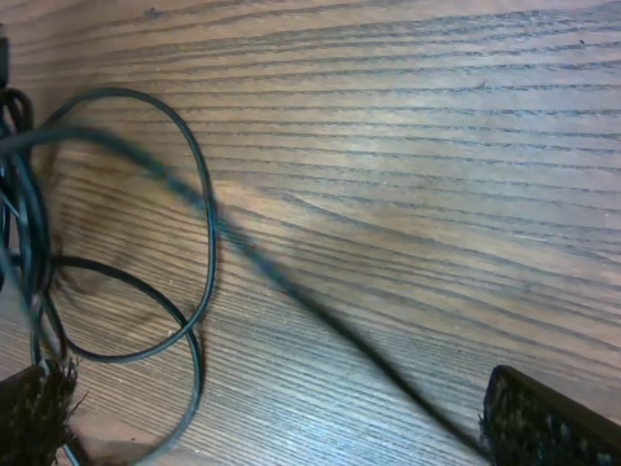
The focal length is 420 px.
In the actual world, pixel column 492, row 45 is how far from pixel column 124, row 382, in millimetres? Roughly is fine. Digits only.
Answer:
273
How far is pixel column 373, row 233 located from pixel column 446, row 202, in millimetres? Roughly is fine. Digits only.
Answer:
37
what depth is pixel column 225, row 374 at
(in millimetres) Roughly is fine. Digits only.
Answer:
238
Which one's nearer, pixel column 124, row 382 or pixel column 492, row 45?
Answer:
pixel column 492, row 45
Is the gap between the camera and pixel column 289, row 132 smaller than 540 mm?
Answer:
Yes.
